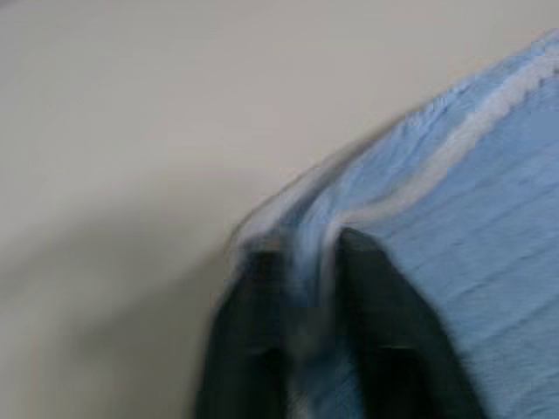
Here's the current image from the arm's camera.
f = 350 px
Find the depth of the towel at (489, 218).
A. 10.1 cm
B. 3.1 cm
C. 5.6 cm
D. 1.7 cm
A
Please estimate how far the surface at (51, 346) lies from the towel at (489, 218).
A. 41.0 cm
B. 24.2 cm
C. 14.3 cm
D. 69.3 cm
C
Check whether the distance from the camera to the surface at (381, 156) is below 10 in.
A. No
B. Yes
B
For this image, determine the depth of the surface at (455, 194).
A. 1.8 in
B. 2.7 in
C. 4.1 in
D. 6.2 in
C
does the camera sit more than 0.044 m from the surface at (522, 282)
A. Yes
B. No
A
